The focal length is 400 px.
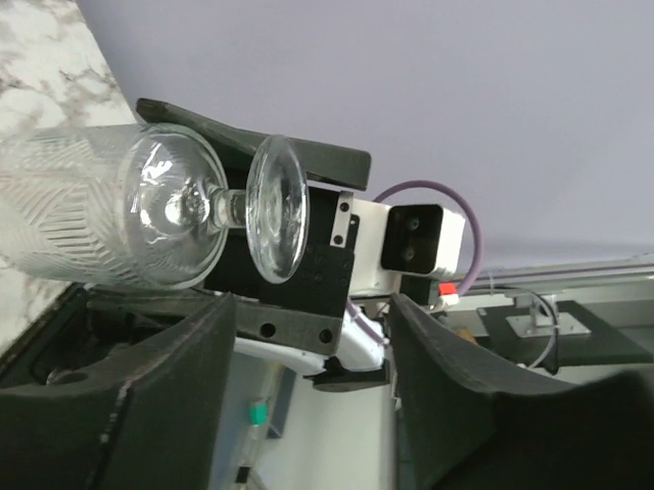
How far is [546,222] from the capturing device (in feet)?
2.216

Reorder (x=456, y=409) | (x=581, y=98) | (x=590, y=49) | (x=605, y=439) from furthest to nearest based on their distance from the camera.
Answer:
(x=581, y=98) → (x=590, y=49) → (x=456, y=409) → (x=605, y=439)

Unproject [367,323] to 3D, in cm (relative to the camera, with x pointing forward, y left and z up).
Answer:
(47.2, -4.3, -8.6)

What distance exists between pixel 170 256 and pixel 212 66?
53.0 centimetres

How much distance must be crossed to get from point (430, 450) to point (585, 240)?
0.738 meters

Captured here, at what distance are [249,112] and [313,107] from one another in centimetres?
10.2

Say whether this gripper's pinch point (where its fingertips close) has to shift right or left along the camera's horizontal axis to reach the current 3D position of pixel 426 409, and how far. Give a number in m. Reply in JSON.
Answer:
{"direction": "right", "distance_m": 0.028}

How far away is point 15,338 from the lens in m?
0.403

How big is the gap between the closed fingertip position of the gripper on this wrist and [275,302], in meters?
0.077

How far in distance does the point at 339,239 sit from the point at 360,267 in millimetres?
26

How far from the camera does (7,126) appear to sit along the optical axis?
16.36 inches

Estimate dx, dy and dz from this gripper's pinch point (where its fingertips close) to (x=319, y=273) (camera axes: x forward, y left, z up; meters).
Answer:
(0.076, 0.000, 0.006)

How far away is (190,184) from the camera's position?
0.514 feet

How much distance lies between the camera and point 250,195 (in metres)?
0.141

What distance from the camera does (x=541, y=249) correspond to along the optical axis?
713mm

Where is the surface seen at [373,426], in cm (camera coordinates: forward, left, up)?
(235.1, -25.3, -104.0)

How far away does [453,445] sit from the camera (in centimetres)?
6.9

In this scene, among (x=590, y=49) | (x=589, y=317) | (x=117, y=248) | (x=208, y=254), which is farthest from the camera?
(x=589, y=317)

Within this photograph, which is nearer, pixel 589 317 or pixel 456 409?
pixel 456 409

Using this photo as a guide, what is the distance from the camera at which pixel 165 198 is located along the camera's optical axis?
0.481 feet

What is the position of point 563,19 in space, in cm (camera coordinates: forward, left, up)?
(48.9, -28.8, 28.4)

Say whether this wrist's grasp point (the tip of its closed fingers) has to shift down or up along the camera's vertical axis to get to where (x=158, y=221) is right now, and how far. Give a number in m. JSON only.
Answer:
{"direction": "up", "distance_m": 0.029}

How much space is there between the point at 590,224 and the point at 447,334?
2.301ft

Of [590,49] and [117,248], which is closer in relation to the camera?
[117,248]

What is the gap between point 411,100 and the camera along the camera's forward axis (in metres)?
0.580

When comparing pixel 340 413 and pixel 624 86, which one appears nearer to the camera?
pixel 624 86

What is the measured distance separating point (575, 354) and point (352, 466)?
1.926m
